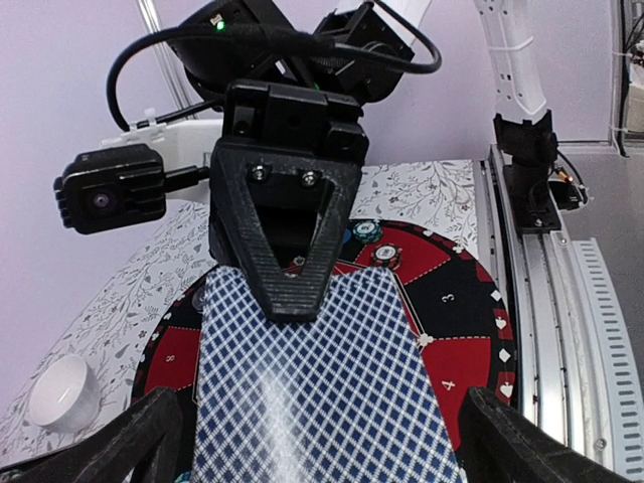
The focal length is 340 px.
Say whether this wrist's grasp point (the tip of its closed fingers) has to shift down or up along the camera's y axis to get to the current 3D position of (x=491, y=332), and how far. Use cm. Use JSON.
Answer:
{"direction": "down", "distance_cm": 4.9}

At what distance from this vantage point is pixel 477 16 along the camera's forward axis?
515 millimetres

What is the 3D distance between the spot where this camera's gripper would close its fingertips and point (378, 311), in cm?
3.6

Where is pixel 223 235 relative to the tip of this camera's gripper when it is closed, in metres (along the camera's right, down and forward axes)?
(-0.041, -0.052, 0.048)

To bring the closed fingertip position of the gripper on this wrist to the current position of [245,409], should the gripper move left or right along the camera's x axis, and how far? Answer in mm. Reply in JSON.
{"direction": "left", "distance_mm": 19}

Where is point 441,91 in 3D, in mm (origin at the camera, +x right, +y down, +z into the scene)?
(250, -300, 632)

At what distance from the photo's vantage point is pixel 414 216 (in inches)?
20.94

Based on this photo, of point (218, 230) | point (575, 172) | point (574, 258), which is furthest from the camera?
point (575, 172)

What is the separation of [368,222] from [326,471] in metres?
0.469

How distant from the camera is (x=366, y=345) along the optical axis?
9.5 cm

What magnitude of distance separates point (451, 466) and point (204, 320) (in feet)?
0.257

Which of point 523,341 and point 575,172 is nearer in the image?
point 523,341

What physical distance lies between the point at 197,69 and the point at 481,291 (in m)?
0.364

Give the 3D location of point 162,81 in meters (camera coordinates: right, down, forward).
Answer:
(-0.412, -0.409, 0.774)

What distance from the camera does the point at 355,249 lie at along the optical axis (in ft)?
1.646

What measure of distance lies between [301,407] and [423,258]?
39.5 cm

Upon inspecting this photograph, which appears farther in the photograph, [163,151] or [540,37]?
[540,37]

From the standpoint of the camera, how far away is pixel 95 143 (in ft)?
2.006

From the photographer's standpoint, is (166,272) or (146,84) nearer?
(166,272)

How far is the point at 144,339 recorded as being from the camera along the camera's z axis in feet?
1.531

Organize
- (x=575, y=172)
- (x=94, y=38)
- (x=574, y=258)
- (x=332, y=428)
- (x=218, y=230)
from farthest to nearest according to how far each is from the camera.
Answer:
1. (x=94, y=38)
2. (x=575, y=172)
3. (x=574, y=258)
4. (x=218, y=230)
5. (x=332, y=428)

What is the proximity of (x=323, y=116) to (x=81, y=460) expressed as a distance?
0.147 metres

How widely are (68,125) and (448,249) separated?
737 millimetres

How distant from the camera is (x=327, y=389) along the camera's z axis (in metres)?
0.083

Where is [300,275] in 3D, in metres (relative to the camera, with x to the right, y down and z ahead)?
(-0.006, 0.012, 0.110)

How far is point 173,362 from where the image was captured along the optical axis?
1.348 ft

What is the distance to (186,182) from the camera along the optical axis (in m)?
0.161
